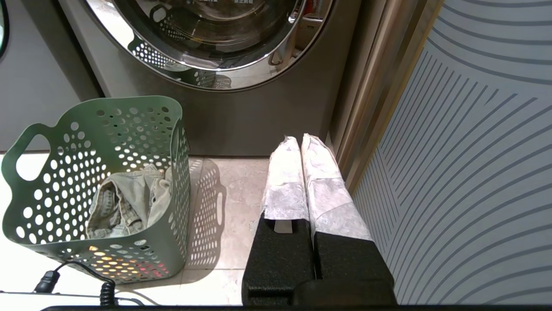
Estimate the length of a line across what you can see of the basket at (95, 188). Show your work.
Real size ≈ 39.3 cm
Opposite edges: (94, 99), (97, 273)
Size in pixels = √((97 - 94)² + (273 - 99)²) = 174 px
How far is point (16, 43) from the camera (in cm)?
59.7
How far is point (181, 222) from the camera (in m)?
0.64
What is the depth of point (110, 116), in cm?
69.7
